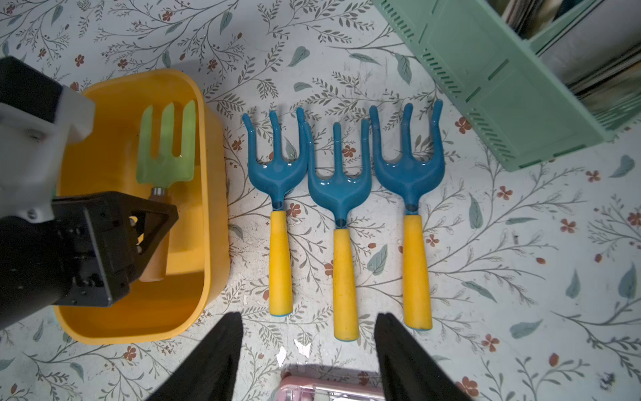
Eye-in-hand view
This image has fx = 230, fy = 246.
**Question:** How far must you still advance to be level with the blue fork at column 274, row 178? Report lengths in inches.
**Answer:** Roughly 7.3 inches ahead of the tips.

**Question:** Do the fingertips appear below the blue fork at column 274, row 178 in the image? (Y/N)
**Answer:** Y.

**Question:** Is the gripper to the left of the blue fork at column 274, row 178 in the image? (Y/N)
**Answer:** N.

